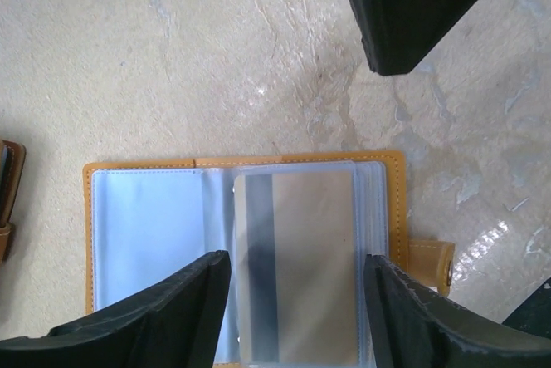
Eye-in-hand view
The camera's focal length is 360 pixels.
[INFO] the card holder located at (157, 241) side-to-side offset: left by 6.9 centimetres
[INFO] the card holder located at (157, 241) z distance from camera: 17.4 centimetres
